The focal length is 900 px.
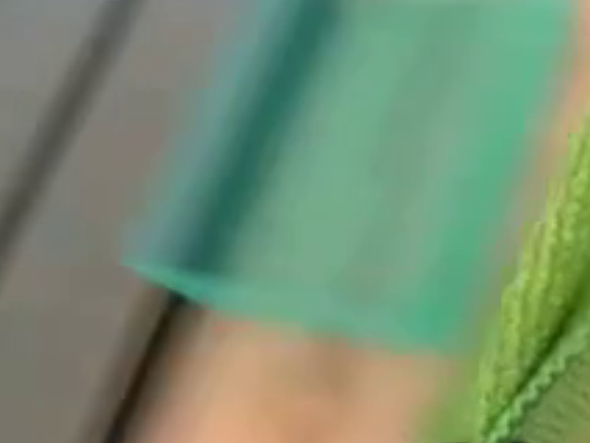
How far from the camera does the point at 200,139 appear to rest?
0.545m

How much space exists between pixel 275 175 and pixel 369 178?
6.6 centimetres

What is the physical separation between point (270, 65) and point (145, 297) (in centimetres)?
16.3

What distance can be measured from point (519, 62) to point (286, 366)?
0.708ft

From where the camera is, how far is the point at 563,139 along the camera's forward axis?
18.92 inches

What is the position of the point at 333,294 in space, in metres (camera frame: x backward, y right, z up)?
(-0.501, 0.023, -0.042)

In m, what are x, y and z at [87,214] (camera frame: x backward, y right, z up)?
(-1.992, -0.436, 0.008)

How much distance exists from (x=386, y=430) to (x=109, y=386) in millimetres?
176

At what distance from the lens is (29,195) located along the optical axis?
83.42 inches

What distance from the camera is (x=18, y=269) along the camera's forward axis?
200.7 centimetres

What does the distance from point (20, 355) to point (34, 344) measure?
3.8 cm

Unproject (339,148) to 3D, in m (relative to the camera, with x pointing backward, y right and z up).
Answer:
(-0.554, 0.028, 0.043)

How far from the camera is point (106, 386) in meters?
0.530

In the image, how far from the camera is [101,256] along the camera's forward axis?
190.6cm

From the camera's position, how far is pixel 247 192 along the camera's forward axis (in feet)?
1.852

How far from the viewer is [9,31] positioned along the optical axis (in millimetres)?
2484

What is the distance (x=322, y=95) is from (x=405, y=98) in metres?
0.060

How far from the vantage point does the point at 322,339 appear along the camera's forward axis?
0.492m
